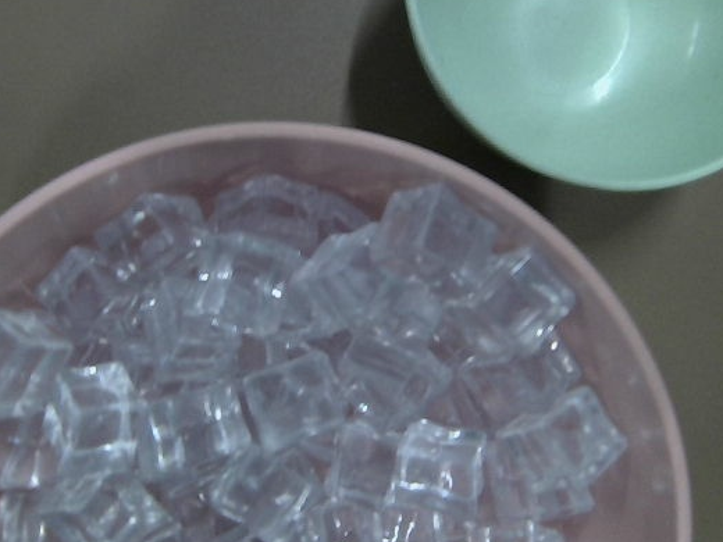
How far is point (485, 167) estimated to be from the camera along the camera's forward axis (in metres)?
0.249

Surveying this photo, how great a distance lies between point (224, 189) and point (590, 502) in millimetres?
134

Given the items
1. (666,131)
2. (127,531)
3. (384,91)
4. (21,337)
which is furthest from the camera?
(384,91)

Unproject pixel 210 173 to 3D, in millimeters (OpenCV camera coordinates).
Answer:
(-39, -25, 165)

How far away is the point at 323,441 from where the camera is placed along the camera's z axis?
0.194 metres

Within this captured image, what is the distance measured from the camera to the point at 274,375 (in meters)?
0.186

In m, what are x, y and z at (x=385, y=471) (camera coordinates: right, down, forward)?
(0.007, 0.061, 0.198)

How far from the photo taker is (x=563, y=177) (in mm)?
193

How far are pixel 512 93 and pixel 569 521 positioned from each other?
0.144 meters

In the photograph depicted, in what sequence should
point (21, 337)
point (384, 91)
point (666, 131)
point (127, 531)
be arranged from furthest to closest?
point (384, 91)
point (666, 131)
point (127, 531)
point (21, 337)

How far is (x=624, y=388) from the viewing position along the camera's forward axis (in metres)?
0.164

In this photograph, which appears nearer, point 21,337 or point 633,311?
point 21,337

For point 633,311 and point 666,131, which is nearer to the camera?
point 666,131

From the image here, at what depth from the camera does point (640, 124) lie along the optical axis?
23.1 centimetres

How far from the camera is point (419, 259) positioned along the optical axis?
15.9 centimetres

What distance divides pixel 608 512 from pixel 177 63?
0.676ft

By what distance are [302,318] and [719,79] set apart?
0.544 feet

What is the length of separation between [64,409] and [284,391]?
61mm

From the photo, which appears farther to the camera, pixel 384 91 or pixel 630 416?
pixel 384 91

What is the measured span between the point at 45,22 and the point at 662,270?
0.838 ft

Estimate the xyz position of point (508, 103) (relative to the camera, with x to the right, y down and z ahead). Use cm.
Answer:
(5.3, -6.1, 23.2)

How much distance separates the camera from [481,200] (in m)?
0.152

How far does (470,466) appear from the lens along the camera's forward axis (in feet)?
0.643
